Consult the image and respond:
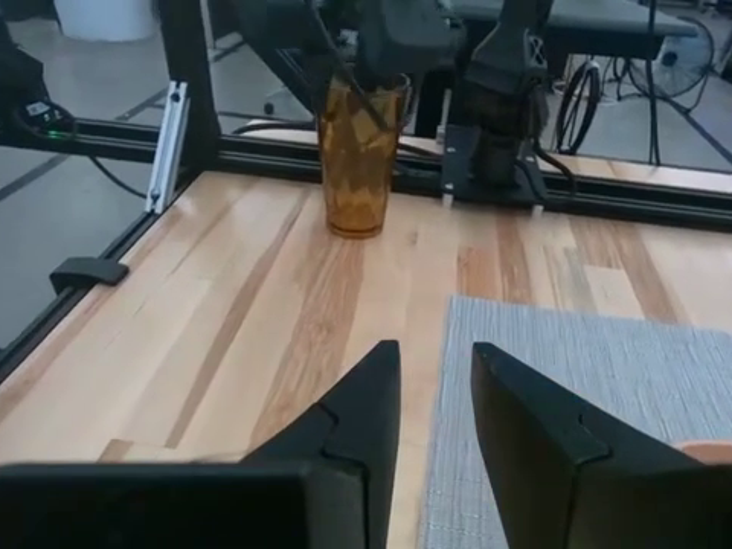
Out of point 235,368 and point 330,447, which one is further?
point 235,368

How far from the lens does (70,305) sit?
1.356 ft

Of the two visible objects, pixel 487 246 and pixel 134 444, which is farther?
pixel 487 246

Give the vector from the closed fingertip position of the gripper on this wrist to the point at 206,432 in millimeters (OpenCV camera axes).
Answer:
(-117, 82, 211)

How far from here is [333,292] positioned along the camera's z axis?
0.45m

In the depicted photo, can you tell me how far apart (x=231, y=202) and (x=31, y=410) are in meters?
0.31

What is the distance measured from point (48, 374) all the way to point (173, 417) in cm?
10.4

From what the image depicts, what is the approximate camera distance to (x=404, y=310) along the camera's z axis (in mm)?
429

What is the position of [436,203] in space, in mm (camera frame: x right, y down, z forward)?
(87, -86, 599)

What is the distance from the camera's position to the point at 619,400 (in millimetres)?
352

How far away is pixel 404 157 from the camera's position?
2.071 feet

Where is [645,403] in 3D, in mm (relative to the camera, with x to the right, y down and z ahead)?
(205, 94, 350)

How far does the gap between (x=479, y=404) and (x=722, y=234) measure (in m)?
0.62

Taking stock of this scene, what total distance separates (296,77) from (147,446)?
295 mm

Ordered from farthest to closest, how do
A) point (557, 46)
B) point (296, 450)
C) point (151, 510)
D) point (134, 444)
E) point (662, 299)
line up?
1. point (557, 46)
2. point (662, 299)
3. point (134, 444)
4. point (296, 450)
5. point (151, 510)

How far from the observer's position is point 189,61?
526 mm

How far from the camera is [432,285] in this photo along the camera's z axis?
458 millimetres

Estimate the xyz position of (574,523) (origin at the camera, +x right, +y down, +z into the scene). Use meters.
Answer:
(0.026, 0.031, 0.059)

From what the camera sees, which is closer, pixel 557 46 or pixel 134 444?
pixel 134 444

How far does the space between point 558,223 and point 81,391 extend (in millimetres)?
496

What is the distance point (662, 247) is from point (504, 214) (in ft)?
0.58

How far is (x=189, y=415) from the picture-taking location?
0.33 meters

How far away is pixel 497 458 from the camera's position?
86mm

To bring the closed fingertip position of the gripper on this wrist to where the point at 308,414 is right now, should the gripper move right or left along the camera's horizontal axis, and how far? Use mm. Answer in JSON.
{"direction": "left", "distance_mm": 24}

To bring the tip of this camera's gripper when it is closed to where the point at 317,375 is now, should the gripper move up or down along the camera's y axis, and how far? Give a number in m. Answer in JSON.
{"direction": "down", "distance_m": 0.055}

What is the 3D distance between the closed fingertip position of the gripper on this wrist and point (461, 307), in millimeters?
333

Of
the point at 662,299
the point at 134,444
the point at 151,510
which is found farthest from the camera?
the point at 662,299
